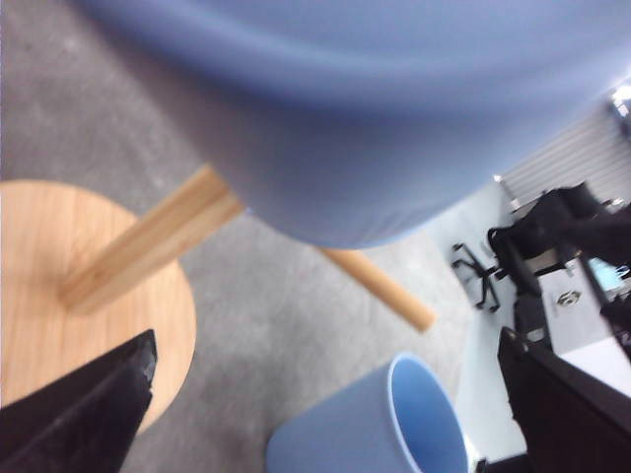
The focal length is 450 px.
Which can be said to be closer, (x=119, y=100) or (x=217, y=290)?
(x=217, y=290)

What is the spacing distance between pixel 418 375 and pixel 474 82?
25.0 cm

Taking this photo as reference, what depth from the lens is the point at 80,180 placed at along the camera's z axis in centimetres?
29.3

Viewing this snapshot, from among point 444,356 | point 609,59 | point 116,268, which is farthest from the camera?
point 444,356

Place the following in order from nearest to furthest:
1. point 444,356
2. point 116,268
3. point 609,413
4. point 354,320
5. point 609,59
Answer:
point 609,413
point 609,59
point 116,268
point 354,320
point 444,356

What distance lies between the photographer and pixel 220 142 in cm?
9.5

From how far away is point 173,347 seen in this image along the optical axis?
27.0cm

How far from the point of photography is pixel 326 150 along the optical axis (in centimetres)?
8.7

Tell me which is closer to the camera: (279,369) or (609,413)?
(609,413)

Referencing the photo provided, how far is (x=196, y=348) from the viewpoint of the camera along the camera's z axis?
0.298m

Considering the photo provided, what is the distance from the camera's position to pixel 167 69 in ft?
0.276

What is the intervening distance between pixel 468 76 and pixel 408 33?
2.1cm

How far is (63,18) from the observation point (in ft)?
1.184

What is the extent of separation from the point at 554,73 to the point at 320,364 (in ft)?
1.115

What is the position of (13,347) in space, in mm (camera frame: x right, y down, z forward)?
(-142, 50, 202)

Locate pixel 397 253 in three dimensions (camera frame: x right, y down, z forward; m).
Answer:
(0.105, 0.027, 0.673)

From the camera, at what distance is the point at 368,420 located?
0.825ft

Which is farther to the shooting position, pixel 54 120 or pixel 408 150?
pixel 54 120

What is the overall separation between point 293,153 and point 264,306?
29.8 cm

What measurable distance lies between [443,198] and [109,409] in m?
0.083

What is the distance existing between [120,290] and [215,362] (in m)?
0.105

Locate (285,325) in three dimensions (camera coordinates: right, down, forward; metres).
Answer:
(-0.037, 0.077, 0.382)

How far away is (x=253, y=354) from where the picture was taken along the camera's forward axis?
33.7cm
